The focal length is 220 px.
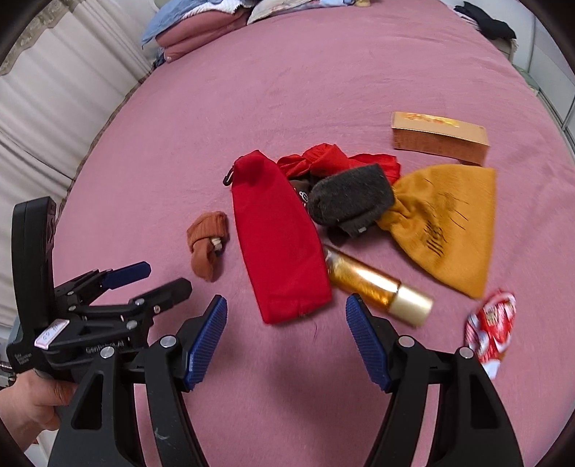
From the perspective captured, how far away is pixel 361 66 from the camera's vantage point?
313 mm

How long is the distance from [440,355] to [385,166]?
0.582 feet

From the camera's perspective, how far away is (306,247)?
0.177 metres

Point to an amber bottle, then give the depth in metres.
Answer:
[373,287], 0.165 metres

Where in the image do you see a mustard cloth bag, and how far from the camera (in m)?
(449, 222), 0.157 m

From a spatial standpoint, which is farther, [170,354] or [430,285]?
[430,285]

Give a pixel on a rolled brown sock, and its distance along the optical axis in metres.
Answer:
[209, 244], 0.231 metres

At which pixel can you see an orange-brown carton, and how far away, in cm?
(438,139), 19.1 cm

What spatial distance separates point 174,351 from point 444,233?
20.4 centimetres

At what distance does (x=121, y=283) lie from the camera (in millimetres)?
176

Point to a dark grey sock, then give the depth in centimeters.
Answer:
[350,199], 16.3 centimeters

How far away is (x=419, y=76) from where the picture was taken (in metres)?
0.264

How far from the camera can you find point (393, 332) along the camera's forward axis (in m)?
0.081

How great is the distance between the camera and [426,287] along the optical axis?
0.550 ft

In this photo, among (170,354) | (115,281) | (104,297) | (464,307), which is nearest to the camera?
(170,354)

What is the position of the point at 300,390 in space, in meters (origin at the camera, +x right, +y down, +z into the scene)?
(0.012, 0.144, 0.169)

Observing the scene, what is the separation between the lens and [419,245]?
6.53 inches

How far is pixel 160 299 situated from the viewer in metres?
0.126

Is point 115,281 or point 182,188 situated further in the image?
point 182,188

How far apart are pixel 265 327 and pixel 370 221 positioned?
0.138 meters

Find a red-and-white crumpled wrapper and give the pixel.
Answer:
[492,328]

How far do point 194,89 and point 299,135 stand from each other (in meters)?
0.465

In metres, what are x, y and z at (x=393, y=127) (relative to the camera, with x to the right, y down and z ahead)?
(0.119, -0.120, 0.210)
